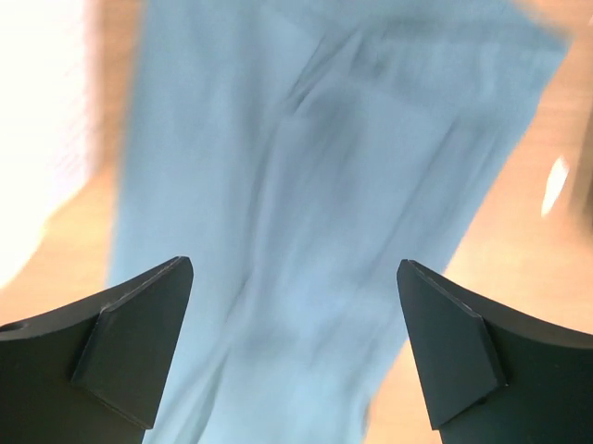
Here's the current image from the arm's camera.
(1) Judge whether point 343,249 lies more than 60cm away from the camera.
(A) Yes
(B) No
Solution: B
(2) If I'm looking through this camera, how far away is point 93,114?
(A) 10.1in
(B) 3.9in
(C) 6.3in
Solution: A
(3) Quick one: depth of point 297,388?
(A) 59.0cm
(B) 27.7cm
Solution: B
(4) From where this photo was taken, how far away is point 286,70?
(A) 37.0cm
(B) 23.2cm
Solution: B
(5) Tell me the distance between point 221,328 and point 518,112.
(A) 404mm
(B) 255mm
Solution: B
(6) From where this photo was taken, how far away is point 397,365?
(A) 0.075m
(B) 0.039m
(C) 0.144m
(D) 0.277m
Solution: D
